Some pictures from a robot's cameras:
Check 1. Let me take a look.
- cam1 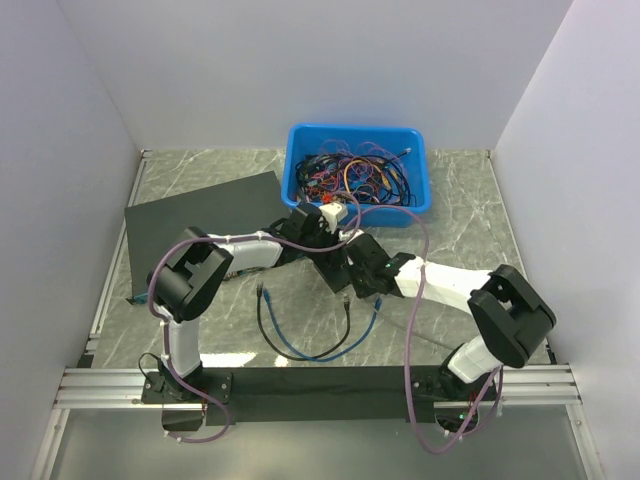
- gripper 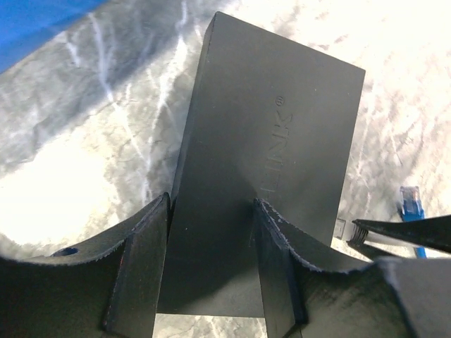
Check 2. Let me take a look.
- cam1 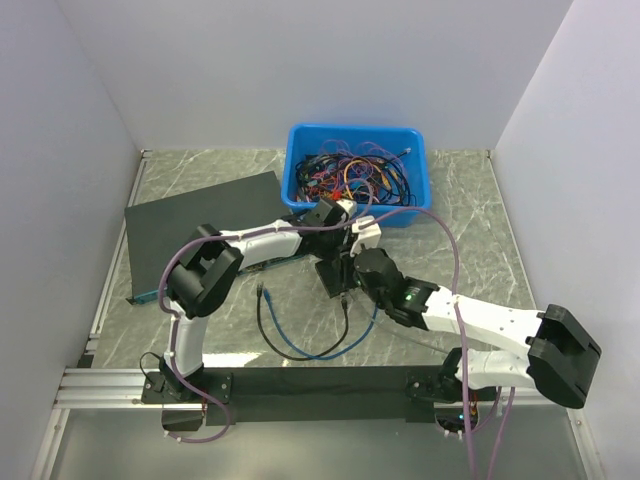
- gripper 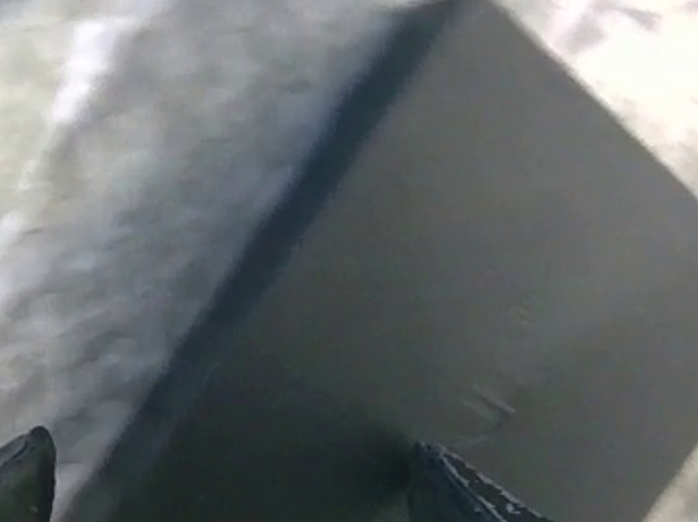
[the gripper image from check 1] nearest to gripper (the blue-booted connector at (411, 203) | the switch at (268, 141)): The switch.
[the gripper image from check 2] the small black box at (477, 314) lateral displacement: 4.4 cm right.
